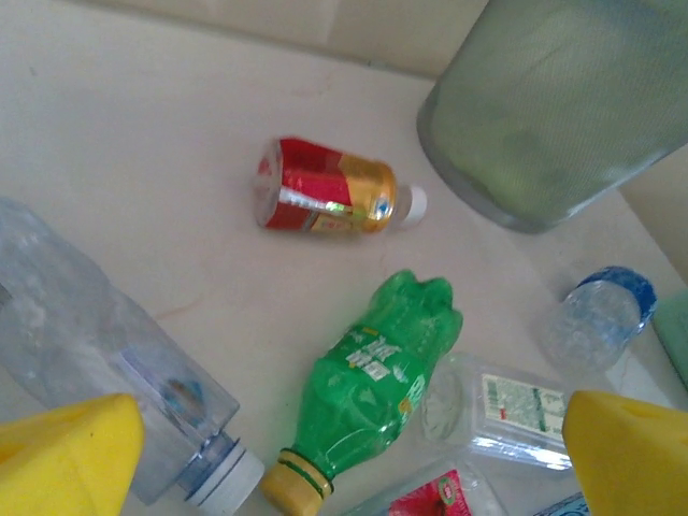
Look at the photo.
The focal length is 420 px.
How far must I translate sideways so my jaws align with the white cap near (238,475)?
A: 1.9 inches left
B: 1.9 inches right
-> A
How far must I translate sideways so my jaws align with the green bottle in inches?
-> 0.3 inches right
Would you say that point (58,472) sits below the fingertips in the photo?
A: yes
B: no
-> A
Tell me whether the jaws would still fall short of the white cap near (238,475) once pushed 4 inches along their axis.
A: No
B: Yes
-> A
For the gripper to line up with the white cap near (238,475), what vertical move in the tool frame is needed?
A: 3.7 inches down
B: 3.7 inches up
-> A
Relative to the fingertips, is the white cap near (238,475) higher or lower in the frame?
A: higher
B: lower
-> B
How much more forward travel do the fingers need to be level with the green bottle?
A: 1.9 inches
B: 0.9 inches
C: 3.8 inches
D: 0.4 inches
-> C
